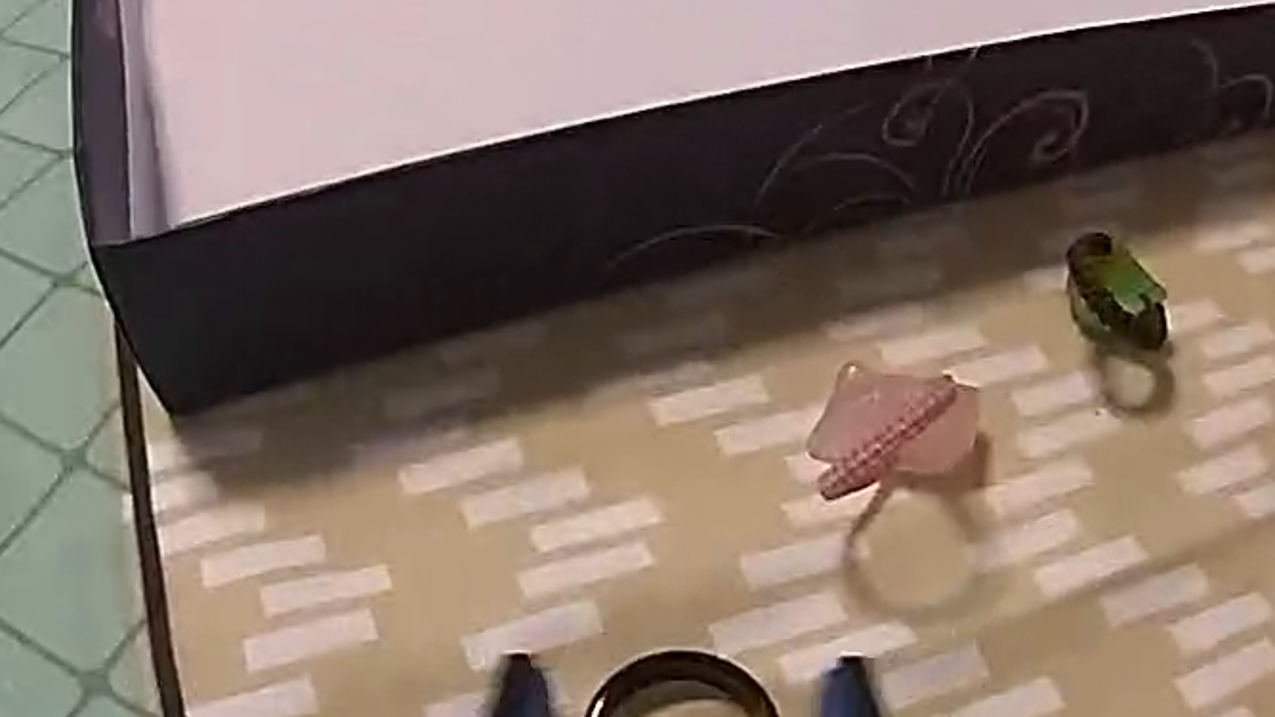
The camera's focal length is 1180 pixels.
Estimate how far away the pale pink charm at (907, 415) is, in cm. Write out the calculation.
Physical size: about 2.5 cm
Opposite edges: (807, 440), (978, 399)
Size in the image = sqrt((978 - 807)^2 + (440 - 399)^2) = 176 px
Distance = focal length * physical size / size in the image = 1180 * 2.5 / 176 = 16.8 cm
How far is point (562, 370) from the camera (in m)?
0.165
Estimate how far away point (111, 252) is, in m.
0.132
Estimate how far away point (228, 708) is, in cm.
12.9
